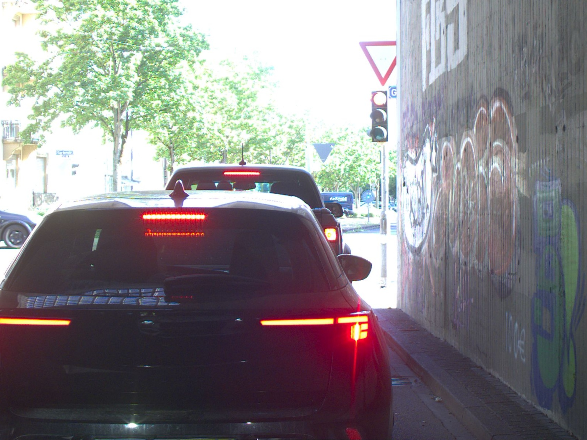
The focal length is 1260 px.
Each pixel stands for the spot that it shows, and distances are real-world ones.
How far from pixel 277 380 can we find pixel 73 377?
0.75m

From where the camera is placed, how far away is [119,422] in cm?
449

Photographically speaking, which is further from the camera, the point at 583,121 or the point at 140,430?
the point at 583,121

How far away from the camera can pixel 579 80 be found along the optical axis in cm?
743

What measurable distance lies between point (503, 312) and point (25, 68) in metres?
48.8

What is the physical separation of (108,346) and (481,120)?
6687 mm

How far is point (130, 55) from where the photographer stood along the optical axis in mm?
54121

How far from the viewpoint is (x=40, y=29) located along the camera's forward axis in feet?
213

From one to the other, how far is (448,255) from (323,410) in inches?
324

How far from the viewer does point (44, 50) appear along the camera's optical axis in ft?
216

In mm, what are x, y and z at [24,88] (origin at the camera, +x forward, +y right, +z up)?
(55174, -11841, 5752)

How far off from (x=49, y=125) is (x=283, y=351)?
182 feet

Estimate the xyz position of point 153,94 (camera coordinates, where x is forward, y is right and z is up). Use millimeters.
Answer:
(56932, -6335, 5664)

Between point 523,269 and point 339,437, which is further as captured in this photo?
point 523,269

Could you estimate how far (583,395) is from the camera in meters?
7.38

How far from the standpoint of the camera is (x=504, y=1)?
9794 mm

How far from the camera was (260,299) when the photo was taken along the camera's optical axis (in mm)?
4761

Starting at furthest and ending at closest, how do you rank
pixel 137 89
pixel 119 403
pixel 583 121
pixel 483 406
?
pixel 137 89, pixel 483 406, pixel 583 121, pixel 119 403

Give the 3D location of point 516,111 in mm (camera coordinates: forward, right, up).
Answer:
(9339, 1654, 801)

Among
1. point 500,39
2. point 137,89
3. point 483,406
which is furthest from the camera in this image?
point 137,89

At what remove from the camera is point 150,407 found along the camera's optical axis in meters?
4.63

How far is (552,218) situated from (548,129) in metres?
0.61

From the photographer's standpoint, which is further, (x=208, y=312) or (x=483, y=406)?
(x=483, y=406)
